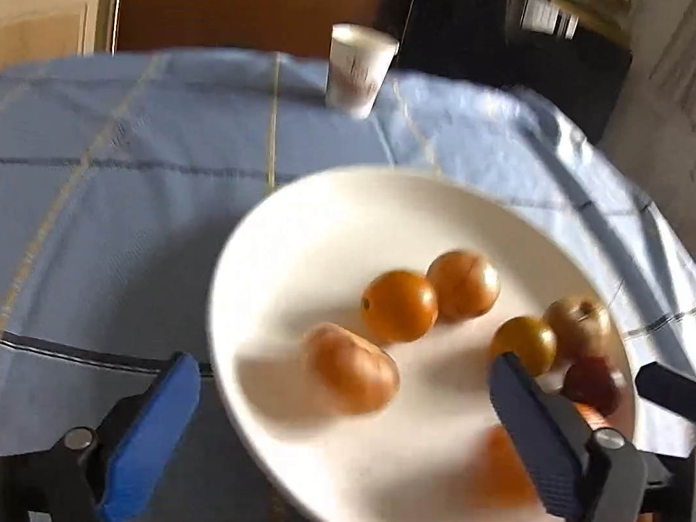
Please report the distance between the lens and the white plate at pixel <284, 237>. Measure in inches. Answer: approx. 9 in
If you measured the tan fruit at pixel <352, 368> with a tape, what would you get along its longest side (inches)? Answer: approx. 2 in
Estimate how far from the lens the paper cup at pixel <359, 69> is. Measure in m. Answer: approx. 0.38 m
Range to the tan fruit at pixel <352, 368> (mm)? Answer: approx. 154 mm
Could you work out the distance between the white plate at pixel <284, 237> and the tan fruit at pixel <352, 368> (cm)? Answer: approx. 10 cm
